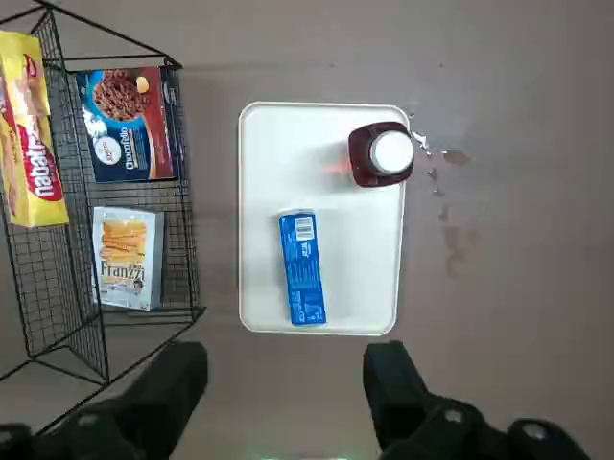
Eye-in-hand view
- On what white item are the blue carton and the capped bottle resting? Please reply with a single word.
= Tray
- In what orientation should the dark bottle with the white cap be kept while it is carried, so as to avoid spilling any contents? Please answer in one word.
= Upright
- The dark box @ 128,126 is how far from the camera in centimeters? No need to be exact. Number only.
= 53
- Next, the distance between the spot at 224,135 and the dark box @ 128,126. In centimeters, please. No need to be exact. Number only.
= 14
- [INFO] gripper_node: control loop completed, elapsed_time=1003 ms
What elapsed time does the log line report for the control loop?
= The log line reports an elapsed time of 1003 ms.
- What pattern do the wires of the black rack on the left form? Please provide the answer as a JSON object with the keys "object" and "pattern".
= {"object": "black rack", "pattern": "grid"}
